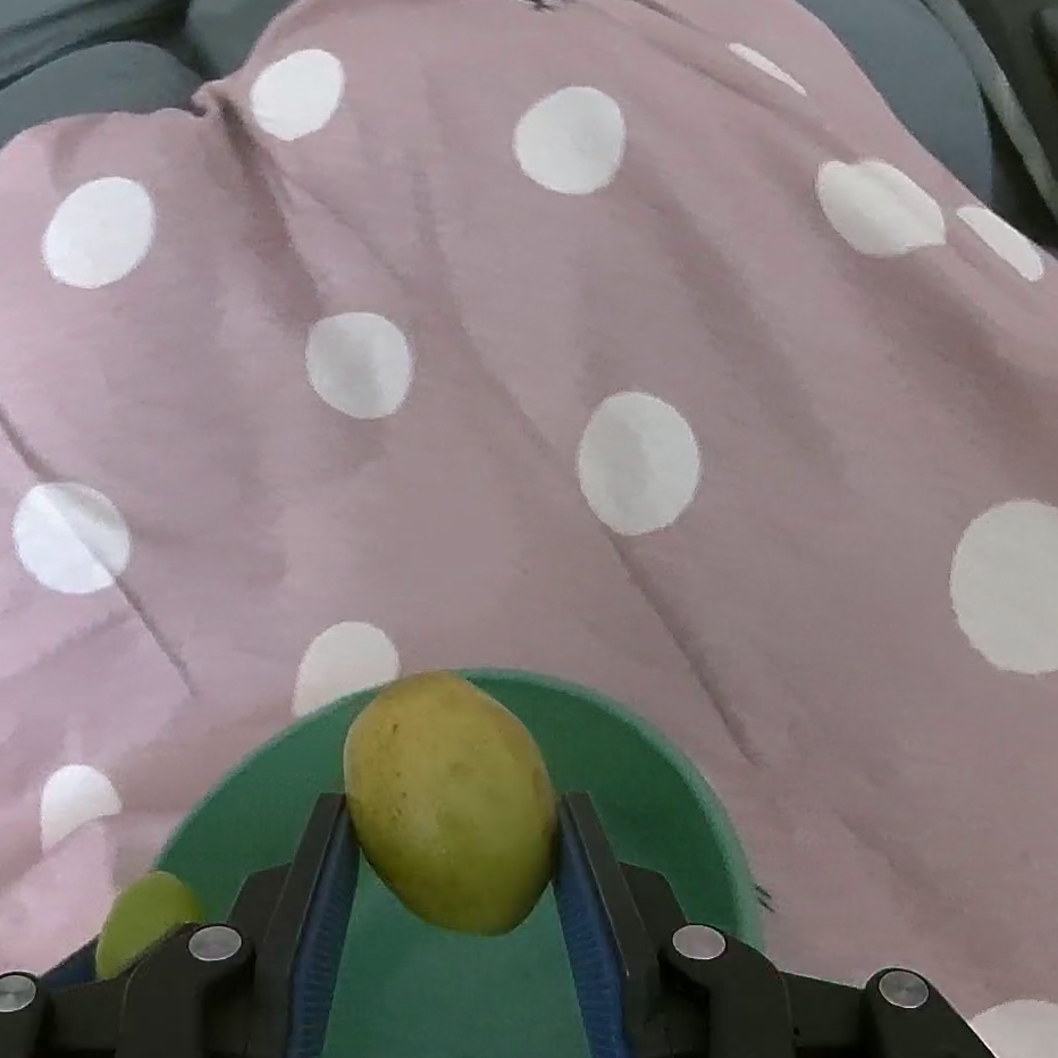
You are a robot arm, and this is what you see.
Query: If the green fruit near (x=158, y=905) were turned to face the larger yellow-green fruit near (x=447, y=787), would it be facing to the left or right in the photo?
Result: right
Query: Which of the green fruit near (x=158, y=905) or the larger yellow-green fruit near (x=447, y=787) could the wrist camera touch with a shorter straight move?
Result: the larger yellow-green fruit
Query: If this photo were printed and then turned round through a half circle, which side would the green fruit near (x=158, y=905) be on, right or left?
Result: right
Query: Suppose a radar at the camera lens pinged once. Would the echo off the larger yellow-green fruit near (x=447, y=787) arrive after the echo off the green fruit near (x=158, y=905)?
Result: no
